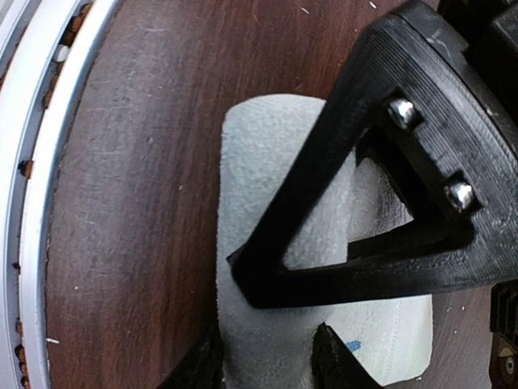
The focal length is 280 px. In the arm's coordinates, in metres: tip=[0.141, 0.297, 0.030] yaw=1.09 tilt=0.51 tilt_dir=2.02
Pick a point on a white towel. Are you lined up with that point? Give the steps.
White towel: pixel (387, 334)
Spot straight below the gripper: (267, 340)
Gap right in the image ≈ 0.066 m
Gap up in the image ≈ -0.019 m (measured parallel to the ground, though from here the point appears above the landing spot)
Image right, in the arm's axes = (cos(yaw), sin(yaw)) = (cos(1.09), sin(1.09)) = (0.462, 0.887)
Image up, in the arm's axes = (-sin(yaw), cos(yaw)) = (-0.887, 0.462)
Move = gap right × image right + gap up × image up = 0.066 × (0.462, 0.887) + (-0.019) × (-0.887, 0.462) = (0.047, 0.050) m
Goal = tip + move = (0.141, 0.297) + (0.047, 0.050) = (0.188, 0.347) m
Length of the move = √(0.047² + 0.050²) = 0.069 m
Lined up (within 0.02 m)? 0.069 ≥ 0.02, so no
